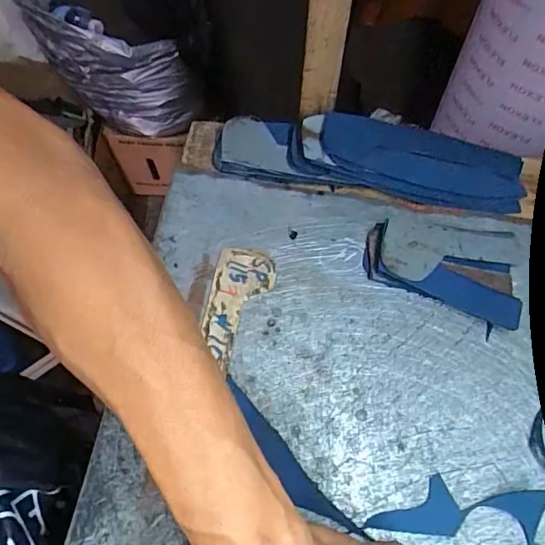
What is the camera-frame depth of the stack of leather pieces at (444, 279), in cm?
45.9
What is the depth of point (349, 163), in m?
0.487
